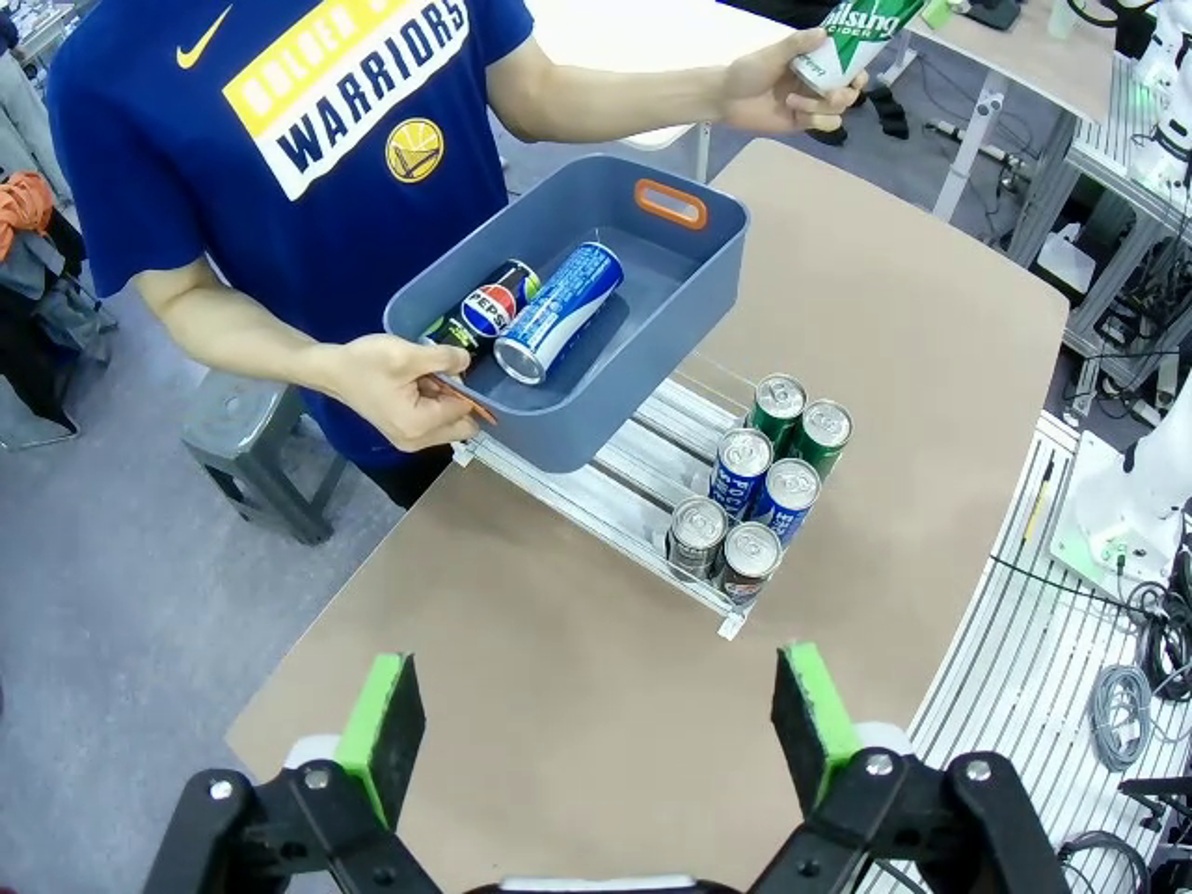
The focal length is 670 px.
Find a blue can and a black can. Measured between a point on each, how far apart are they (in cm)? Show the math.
Blue can: pixel (557, 308), depth ≈ 53.0 cm
Black can: pixel (487, 308), depth ≈ 53.9 cm
Gap in the image plane ≈ 5.9 cm
Depth gap = 53.9 − 53.0 = 0.9 cm
Distance = √(gap in the image plane² + depth gap²) = √(5.9² + 0.9²) = 6.0 cm
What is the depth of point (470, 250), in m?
0.54
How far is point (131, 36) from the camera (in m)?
0.34
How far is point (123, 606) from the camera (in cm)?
157.4
